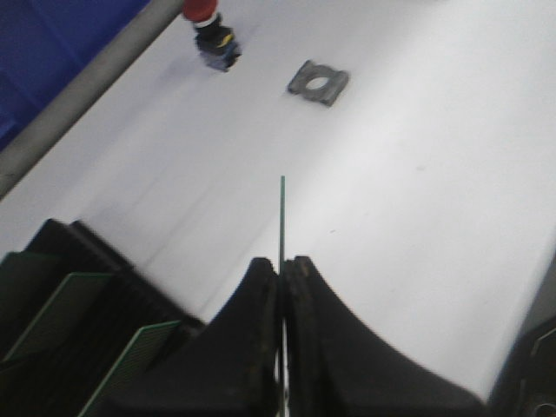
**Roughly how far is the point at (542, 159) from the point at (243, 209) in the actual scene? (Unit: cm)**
approx. 24.7 centimeters

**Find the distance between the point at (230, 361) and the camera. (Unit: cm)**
approx. 6.8 centimeters

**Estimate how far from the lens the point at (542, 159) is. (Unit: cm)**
approx. 33.6 centimeters

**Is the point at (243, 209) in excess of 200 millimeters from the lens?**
yes

